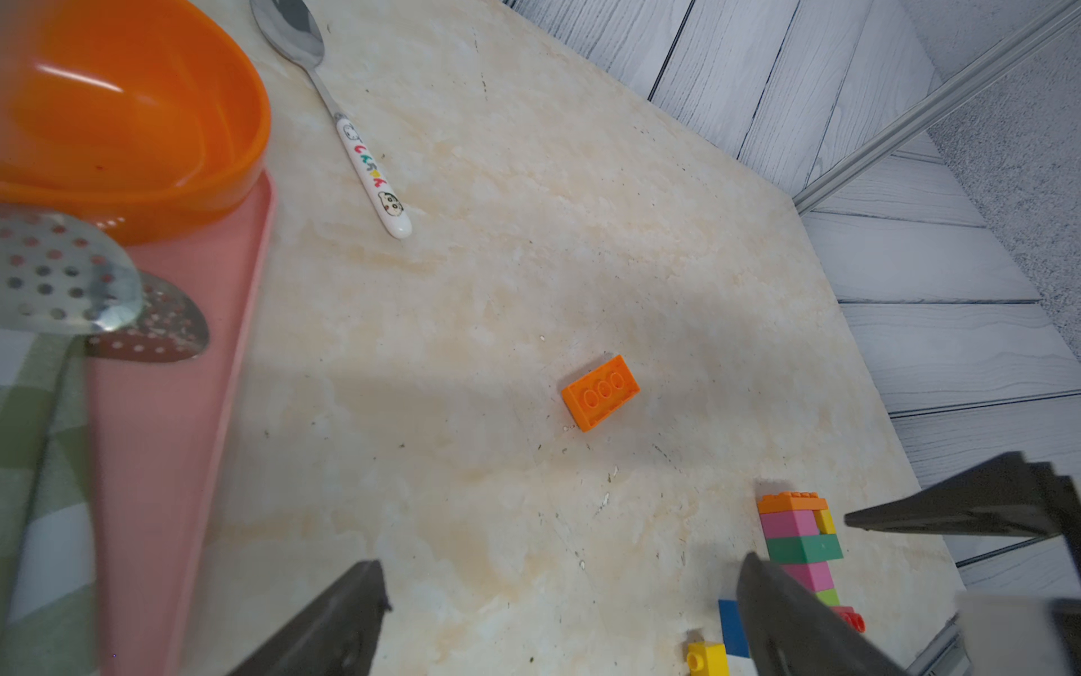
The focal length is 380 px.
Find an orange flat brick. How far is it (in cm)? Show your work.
Position in the image: (601, 394)
Edge pixels: (587, 372), (613, 412)
Apparent span = sqrt((613 - 587)^2 + (412 - 372)^2) = 48 px
Real span ≈ 3.3 cm
Distance = focal length * real span / apparent span = 380 * 3.3 / 48 = 26.1 cm
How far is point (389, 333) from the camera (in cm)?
21.5
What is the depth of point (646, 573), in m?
0.249
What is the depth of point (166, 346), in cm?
15.0
